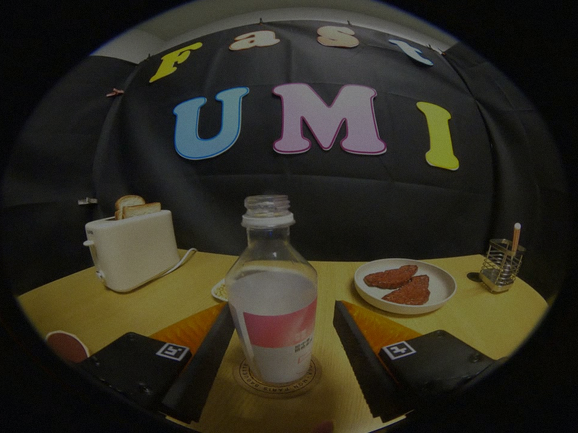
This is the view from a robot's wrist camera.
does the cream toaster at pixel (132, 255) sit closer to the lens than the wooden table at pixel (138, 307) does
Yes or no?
no
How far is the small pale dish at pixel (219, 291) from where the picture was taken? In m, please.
0.282 m
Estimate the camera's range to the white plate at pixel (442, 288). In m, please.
0.248 m
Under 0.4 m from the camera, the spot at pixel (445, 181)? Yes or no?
no
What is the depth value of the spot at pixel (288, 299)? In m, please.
0.100 m
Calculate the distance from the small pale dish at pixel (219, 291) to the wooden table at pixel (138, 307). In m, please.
0.169 m
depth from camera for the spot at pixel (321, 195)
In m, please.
0.583 m
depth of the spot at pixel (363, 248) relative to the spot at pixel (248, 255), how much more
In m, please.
0.478 m
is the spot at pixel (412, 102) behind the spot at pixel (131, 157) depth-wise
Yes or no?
no
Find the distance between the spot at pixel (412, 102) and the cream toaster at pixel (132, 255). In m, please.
0.946 m
